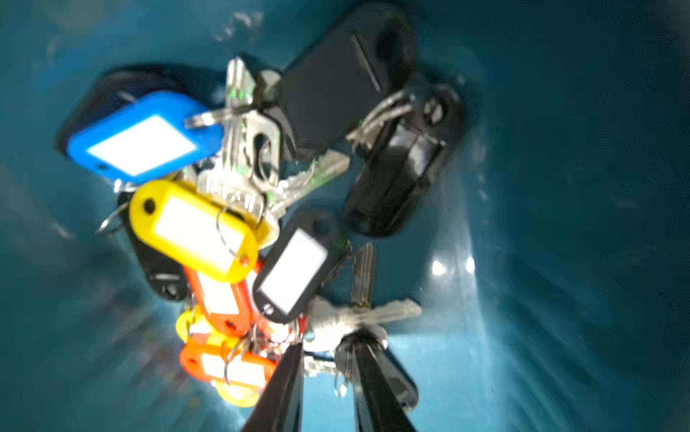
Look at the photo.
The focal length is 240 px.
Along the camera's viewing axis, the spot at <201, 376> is 11 cm out.
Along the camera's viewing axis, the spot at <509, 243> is 8 cm out.
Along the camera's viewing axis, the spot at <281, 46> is 7 cm out.
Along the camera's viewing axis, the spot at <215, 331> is 11 cm out.
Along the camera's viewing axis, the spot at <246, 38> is 7 cm out.
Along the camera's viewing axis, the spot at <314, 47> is 7 cm out.
